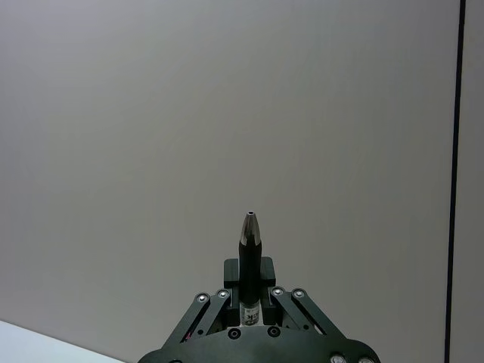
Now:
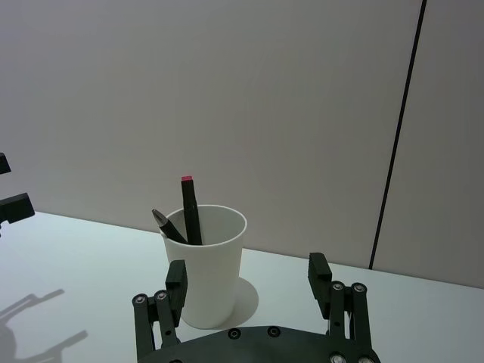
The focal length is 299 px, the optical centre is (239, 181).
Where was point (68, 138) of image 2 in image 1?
[89, 262]
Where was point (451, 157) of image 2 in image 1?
out of view
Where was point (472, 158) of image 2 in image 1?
out of view
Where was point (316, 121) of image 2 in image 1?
[347, 263]
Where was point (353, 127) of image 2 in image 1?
[394, 273]
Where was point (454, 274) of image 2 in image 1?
out of view
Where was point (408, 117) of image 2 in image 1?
[464, 266]
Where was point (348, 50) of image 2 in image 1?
[377, 188]
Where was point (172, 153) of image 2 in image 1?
[188, 286]
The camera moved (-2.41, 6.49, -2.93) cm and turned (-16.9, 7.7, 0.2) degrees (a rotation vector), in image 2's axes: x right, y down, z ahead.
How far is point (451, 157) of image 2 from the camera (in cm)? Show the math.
Same point in image 1: out of view, so can't triangulate
Depth ≈ 33.7 cm
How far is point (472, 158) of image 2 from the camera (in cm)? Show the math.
Same point in image 1: out of view, so can't triangulate
Depth ≈ 33.1 cm
